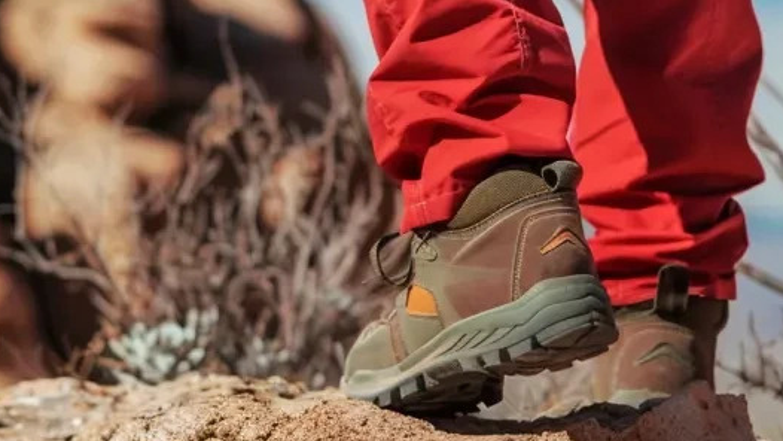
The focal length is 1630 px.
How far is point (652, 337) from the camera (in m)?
1.938
